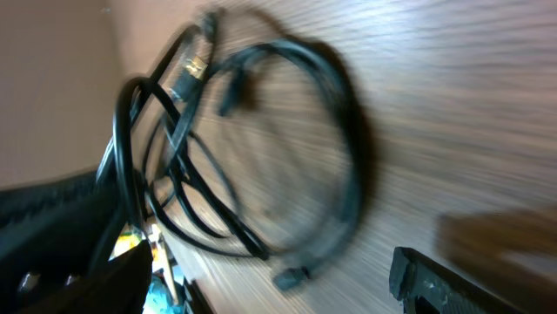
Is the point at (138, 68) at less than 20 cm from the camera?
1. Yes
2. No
2

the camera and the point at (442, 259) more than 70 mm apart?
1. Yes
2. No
1

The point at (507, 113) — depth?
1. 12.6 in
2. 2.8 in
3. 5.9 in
2

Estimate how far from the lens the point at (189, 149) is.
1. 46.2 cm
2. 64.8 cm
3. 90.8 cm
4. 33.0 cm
4

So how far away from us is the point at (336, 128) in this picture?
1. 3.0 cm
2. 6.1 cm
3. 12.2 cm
3

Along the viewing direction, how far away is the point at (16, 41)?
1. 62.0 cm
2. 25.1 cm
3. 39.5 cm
1

